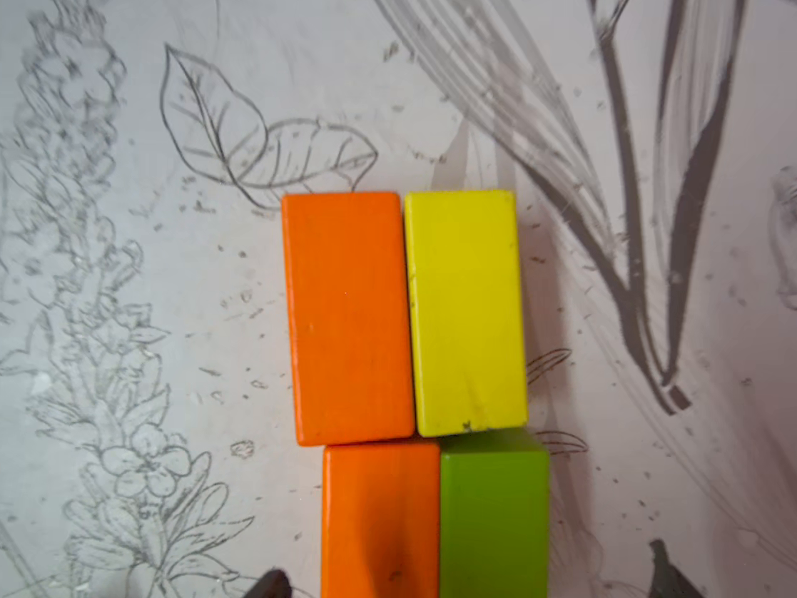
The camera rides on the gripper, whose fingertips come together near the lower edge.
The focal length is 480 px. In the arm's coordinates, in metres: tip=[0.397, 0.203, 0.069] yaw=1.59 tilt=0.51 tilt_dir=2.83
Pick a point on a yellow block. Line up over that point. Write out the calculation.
Yellow block: pixel (460, 225)
Spot straight below the gripper: (451, 531)
Error right in the picture ≈ 0.001 m
Error up in the picture ≈ 0.075 m
Picture right, in the arm's axes = (cos(yaw), sin(yaw)) = (cos(1.59), sin(1.59)) = (-0.019, 1.000)
Picture up, in the arm's axes = (-sin(yaw), cos(yaw)) = (-1.000, -0.019)
Move = error right × picture right + error up × picture up = 0.001 × (-0.019, 1.000) + 0.075 × (-1.000, -0.019) = (-0.075, 0.000) m
Target = tip + move = (0.397, 0.203) + (-0.075, 0.000) = (0.322, 0.203) m
Distance to move = √((-0.075)² + 0.000²) = 0.075 m
Lined up already (within 0.02 m)? 0.075 ≥ 0.02, so no
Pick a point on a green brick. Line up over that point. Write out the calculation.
Green brick: pixel (493, 466)
Spot straight below the gripper: (451, 531)
Error right in the picture ≈ 0.011 m
Error up in the picture ≈ 0.016 m
Picture right, in the arm's axes = (cos(yaw), sin(yaw)) = (cos(1.59), sin(1.59)) = (-0.019, 1.000)
Picture up, in the arm's axes = (-sin(yaw), cos(yaw)) = (-1.000, -0.019)
Move = error right × picture right + error up × picture up = 0.011 × (-0.019, 1.000) + 0.016 × (-1.000, -0.019) = (-0.016, 0.011) m
Target = tip + move = (0.397, 0.203) + (-0.016, 0.011) = (0.381, 0.214) m
Distance to move = √((-0.016)² + 0.011²) = 0.019 m
Lined up already (within 0.02 m)? 0.019 < 0.02, so yes
